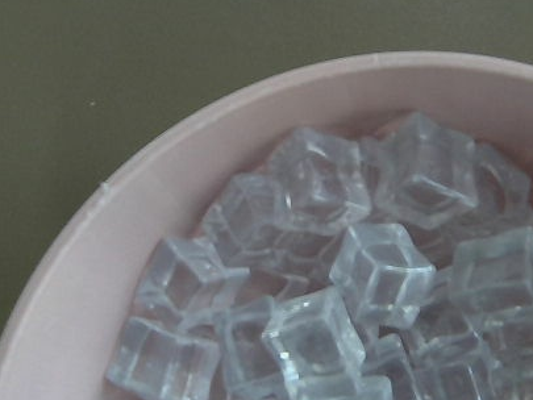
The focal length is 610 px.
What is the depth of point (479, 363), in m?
0.175
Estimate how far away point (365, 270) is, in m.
0.175
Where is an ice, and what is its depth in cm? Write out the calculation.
Pixel: (383, 279)
Edges: (363, 323), (401, 226)
Span in pixels = sqrt((401 - 363)^2 + (323 - 226)^2) = 104 px
Actual span ≈ 3.1 cm
Depth = focal length * actual span / span in pixels = 610 * 3.1 / 104 = 18.2 cm
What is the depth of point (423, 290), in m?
0.176
